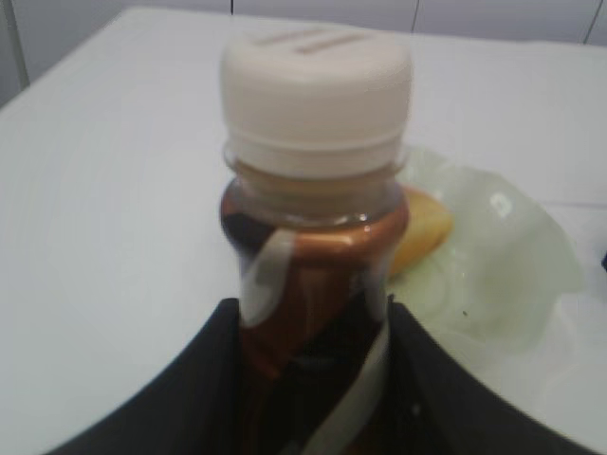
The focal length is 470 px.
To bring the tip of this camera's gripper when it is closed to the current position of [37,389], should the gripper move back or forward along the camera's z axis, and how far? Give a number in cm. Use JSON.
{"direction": "forward", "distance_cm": 12.5}

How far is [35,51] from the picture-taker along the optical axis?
98.9cm

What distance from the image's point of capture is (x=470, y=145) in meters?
0.531

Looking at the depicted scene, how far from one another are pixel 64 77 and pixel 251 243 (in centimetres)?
61.9

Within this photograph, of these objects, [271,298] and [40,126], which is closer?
[271,298]

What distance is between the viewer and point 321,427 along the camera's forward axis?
0.092m

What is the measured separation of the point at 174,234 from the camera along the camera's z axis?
0.360 metres

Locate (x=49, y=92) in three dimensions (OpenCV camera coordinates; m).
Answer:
(-0.300, -0.141, 0.556)

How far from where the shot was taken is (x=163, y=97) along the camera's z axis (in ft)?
1.873

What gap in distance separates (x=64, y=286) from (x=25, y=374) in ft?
0.222

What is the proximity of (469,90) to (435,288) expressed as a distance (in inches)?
17.28

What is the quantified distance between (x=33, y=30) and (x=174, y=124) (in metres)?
0.669

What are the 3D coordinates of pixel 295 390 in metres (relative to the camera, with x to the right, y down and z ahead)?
(-0.002, 0.034, 0.090)

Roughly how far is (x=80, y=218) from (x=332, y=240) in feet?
1.115

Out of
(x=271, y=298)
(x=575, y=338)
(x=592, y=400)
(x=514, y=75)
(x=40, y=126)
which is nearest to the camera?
(x=271, y=298)

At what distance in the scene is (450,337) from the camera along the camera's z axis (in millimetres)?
293

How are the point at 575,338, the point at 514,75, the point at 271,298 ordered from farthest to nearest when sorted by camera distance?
1. the point at 514,75
2. the point at 575,338
3. the point at 271,298

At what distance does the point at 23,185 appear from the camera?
0.398m

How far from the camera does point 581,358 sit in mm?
290

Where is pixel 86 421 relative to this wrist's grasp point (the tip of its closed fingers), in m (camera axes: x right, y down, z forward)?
(-0.110, 0.072, 0.113)

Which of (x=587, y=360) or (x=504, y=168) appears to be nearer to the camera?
(x=587, y=360)

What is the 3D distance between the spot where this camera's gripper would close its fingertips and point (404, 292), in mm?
214

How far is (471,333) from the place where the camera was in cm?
29.8

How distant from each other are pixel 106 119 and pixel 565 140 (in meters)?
0.527

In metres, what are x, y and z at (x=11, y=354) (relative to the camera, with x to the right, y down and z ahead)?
(-0.163, 0.079, 0.262)

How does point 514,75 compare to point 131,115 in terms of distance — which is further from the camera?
point 514,75

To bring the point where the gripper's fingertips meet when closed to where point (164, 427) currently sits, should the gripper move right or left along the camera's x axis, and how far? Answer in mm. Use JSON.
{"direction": "left", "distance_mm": 22}
